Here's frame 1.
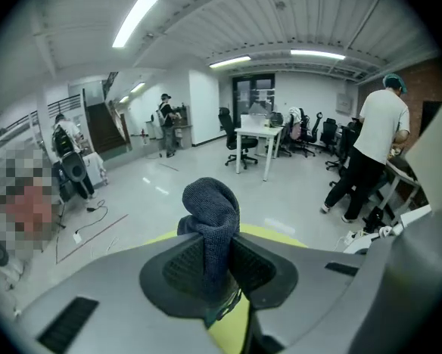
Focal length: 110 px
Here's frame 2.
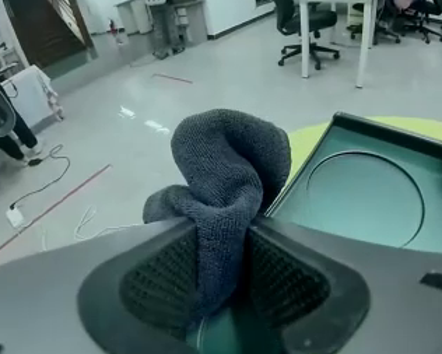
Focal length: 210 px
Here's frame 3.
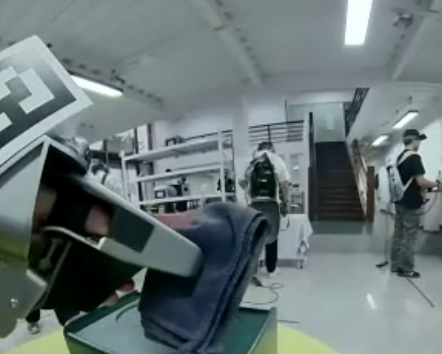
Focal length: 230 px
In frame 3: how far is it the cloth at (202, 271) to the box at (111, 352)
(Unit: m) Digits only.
0.15
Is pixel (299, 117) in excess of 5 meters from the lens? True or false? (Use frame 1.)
False
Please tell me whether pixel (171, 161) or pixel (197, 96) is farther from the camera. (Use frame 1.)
pixel (197, 96)
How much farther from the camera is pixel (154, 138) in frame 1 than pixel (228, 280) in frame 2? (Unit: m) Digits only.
4.04
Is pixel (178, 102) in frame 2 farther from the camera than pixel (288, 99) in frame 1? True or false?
False
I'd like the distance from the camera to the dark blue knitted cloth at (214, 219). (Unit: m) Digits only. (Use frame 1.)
0.10
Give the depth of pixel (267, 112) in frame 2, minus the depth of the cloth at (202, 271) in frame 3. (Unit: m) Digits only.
1.37
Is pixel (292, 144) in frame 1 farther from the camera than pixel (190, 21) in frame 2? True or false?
True
